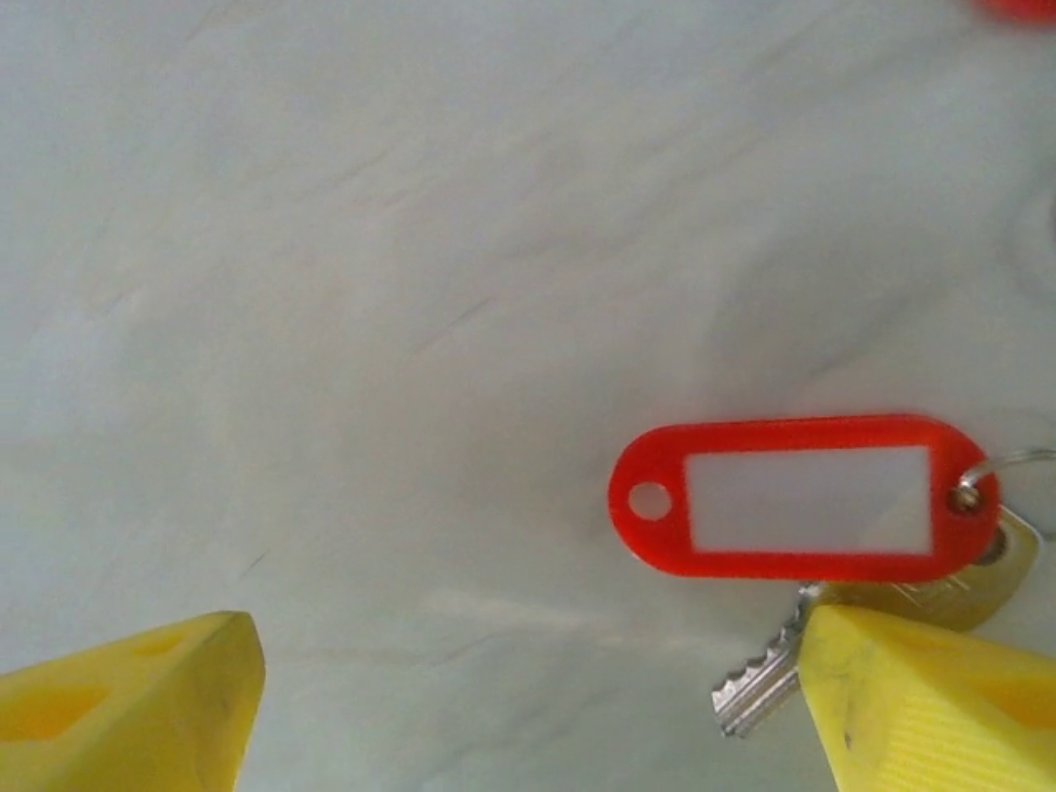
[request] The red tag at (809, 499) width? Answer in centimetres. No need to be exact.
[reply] 2 cm
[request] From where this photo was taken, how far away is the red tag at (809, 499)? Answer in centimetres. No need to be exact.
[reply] 9 cm
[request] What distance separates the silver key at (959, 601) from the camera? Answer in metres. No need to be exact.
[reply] 0.09 m
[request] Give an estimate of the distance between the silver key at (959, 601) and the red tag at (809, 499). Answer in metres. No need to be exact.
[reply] 0.02 m
